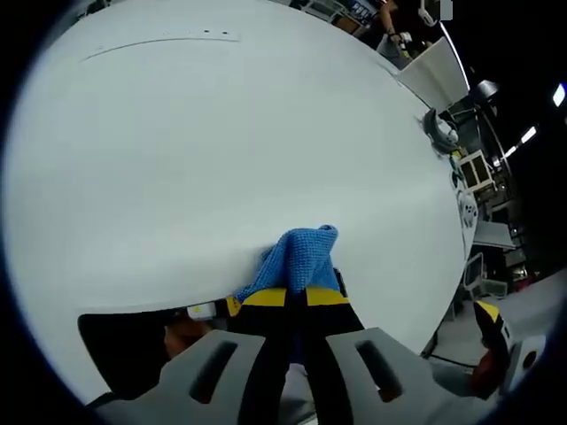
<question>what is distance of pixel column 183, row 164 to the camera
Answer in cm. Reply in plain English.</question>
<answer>12.8 cm.</answer>
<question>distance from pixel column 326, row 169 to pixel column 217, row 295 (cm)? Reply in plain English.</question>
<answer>That's roughly 15.7 cm.</answer>
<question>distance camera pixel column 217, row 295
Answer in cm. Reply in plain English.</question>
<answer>Estimated at 11.2 cm.</answer>
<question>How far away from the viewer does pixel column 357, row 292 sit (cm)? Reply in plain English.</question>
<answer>Depth: 16.5 cm.</answer>
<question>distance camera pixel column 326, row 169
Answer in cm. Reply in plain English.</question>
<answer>Roughly 19.4 cm from the viewpoint.</answer>
